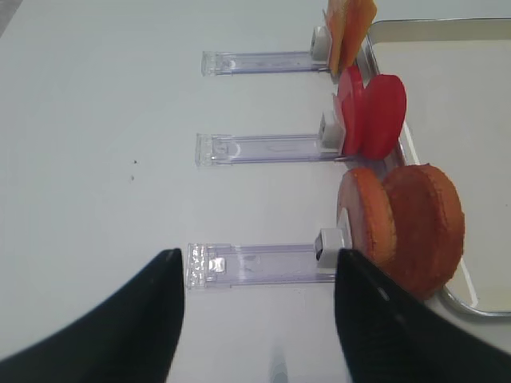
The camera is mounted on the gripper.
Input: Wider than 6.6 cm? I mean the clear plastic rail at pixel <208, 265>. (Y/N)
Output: N
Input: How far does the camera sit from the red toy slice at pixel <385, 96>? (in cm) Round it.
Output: 34 cm
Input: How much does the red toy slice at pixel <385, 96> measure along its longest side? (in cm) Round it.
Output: 7 cm
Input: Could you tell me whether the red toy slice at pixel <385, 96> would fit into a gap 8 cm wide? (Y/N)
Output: Y
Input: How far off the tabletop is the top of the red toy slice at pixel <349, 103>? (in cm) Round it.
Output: 7 cm
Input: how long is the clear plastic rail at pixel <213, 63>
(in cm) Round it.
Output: 15 cm
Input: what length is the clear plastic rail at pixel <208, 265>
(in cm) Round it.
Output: 11 cm
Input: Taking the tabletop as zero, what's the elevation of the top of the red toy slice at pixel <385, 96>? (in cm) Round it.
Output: 8 cm
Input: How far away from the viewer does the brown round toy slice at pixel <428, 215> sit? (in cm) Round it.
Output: 26 cm
